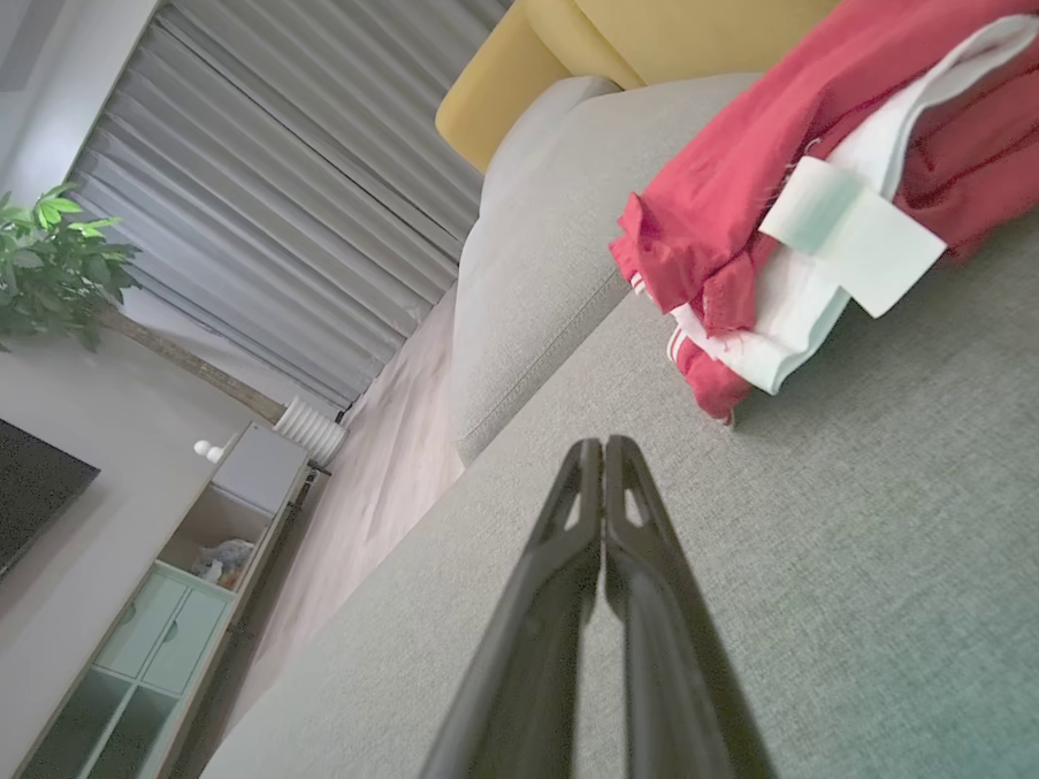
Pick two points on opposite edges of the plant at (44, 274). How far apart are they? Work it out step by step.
True size: about 70.9 cm
Edge pixels: (43, 194), (46, 339)
Size in pixels = sqrt((46 - 43)^2 + (339 - 194)^2) = 145 px
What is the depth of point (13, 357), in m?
2.567
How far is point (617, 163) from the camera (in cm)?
67.0
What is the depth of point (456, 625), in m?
0.285
